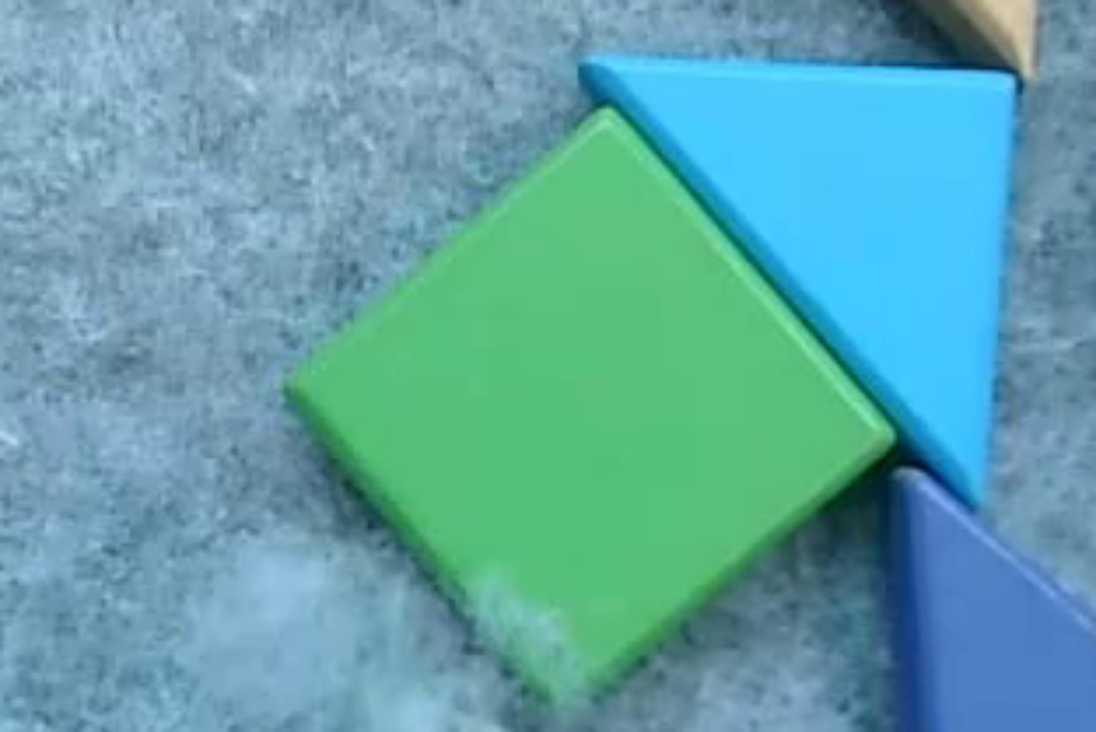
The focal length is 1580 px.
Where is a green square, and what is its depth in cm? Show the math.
Location: (586, 408)
Edges: (423, 554), (755, 270)
Size in the image = sqrt((755 - 423)^2 + (554 - 270)^2) = 437 px
True size ≈ 3.4 cm
Depth = focal length * true size / size in the image = 1580 * 3.4 / 437 = 12.3 cm
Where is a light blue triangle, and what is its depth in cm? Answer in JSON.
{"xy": [859, 180], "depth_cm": 12.1}
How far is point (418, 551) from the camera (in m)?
0.123
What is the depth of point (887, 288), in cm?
12.0
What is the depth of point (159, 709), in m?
0.132
